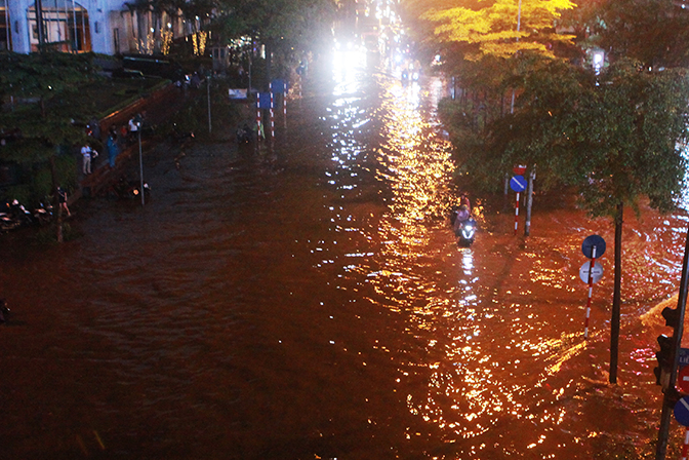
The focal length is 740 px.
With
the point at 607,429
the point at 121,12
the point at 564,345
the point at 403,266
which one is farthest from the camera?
the point at 121,12

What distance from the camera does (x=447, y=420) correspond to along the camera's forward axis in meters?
13.6

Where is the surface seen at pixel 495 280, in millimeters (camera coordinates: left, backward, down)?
(-4257, -20578, 1426)

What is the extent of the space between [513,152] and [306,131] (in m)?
29.0

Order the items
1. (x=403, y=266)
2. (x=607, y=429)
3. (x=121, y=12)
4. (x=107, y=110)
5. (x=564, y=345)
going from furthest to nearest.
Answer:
1. (x=121, y=12)
2. (x=107, y=110)
3. (x=403, y=266)
4. (x=564, y=345)
5. (x=607, y=429)

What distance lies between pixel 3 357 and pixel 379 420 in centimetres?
823

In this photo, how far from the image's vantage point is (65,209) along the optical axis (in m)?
25.7

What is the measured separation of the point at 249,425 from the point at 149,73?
48.1 meters

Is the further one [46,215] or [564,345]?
[46,215]

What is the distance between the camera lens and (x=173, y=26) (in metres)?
71.2

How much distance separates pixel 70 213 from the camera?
26504 millimetres

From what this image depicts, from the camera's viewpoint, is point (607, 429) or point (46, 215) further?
point (46, 215)

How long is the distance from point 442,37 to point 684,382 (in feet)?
97.8

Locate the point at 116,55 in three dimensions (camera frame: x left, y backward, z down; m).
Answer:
(17.53, -60.81, -13.55)

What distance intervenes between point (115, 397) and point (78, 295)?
6.05m

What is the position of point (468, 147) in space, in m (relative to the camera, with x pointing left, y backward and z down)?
(-5.11, -30.31, -3.41)

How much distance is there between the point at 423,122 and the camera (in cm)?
4629

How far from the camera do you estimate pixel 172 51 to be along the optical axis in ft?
224

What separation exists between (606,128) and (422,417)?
6.25 metres

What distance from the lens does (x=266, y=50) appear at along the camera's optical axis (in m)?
51.9

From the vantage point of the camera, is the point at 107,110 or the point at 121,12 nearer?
the point at 107,110

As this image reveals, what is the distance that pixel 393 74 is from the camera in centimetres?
7664

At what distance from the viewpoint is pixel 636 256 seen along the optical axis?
2273cm
